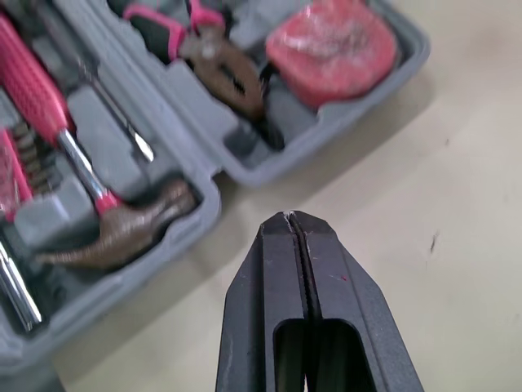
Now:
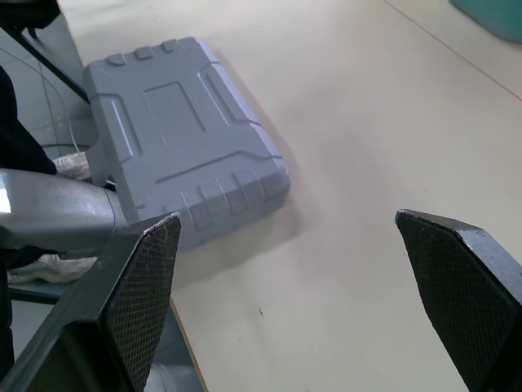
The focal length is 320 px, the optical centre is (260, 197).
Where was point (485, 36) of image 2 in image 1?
out of view
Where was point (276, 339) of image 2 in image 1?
out of view
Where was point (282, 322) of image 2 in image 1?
out of view
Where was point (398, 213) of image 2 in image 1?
on the gripper
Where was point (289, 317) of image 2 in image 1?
out of view
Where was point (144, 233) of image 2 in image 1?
on the gripper
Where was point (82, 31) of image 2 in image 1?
out of view
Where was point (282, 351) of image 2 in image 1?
out of view
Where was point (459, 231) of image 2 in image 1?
on the gripper
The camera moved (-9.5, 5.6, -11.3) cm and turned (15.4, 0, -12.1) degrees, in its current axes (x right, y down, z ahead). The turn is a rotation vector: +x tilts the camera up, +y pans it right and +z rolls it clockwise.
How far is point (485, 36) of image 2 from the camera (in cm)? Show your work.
In image 1: out of view, so can't triangulate
Depth by eye ≈ 37.7 cm
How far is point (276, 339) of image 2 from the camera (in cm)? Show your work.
In image 1: out of view, so can't triangulate
Depth by eye ≈ 20.9 cm
